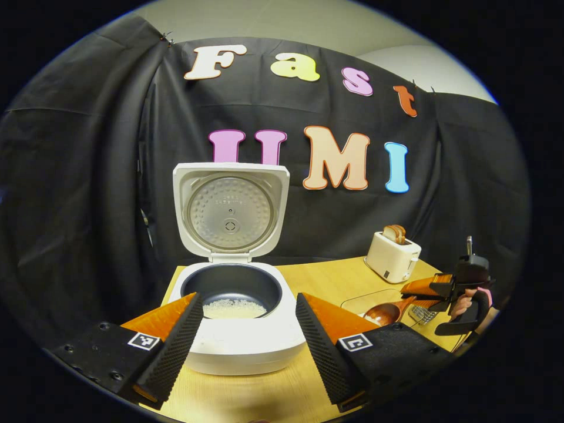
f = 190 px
* **point (315, 255) minus point (244, 138) depth (cm):** 20.9
